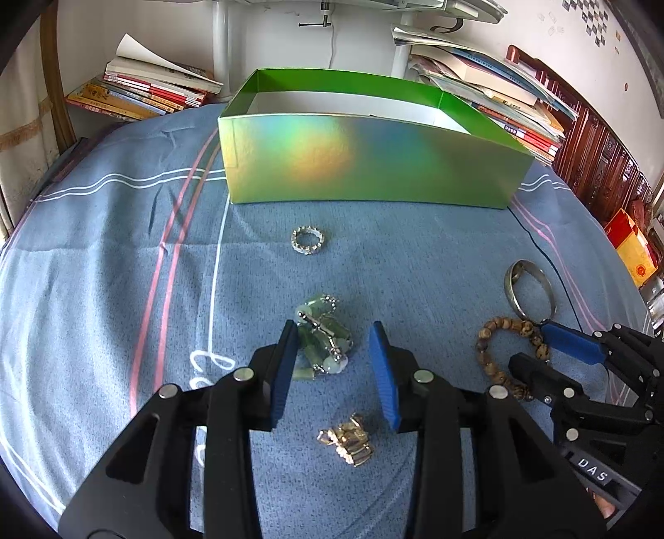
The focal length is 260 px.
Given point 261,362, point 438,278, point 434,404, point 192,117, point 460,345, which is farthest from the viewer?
point 192,117

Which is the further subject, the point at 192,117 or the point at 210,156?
the point at 192,117

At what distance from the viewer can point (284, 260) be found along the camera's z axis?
160mm

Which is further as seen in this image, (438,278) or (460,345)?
(438,278)

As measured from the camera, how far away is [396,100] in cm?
30.6

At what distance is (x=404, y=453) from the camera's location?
9.4cm

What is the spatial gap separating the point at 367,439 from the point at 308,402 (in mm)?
34

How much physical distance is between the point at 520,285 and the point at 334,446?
18.1cm

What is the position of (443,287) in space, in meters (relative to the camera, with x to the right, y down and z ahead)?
(0.075, 0.016, 0.159)

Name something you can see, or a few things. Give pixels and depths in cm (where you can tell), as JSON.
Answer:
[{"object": "green stone bracelet", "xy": [324, 340]}, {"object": "small silver ring", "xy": [307, 241]}, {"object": "open green box", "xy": [365, 166], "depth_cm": 17.5}, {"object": "blue striped cloth", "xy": [125, 270], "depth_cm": 13.8}]

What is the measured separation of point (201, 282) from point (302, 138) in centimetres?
11.1

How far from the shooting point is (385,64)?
43.1cm

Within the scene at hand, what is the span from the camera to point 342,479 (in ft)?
0.28

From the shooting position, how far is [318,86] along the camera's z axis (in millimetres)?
280

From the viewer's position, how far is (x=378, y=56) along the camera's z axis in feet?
1.36

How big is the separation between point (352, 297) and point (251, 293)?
2.31 inches

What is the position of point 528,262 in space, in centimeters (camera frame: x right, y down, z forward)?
(17.8, -0.1, 18.1)

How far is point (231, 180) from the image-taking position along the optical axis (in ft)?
0.55
